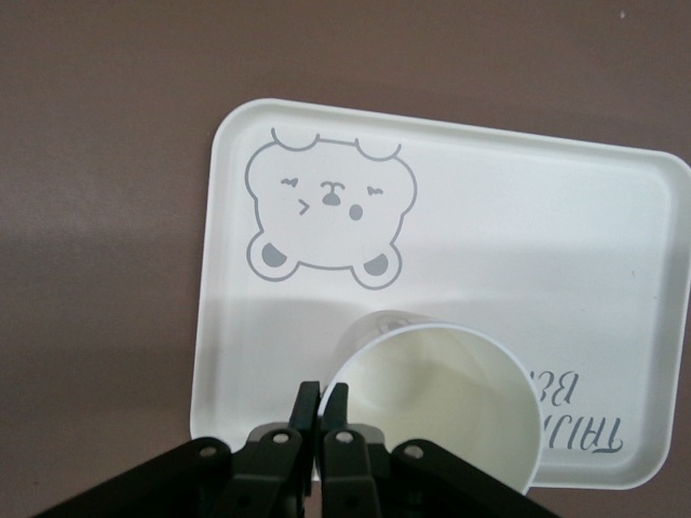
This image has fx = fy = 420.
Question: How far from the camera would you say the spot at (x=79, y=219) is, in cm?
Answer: About 24 cm

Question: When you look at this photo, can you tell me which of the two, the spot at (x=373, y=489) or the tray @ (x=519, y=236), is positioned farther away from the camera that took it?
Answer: The tray @ (x=519, y=236)

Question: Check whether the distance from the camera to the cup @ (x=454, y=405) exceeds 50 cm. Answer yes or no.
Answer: No

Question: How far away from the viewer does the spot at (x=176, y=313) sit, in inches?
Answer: About 10 in

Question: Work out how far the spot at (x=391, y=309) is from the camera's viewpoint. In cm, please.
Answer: About 26 cm

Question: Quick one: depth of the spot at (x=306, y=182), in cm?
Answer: About 25 cm

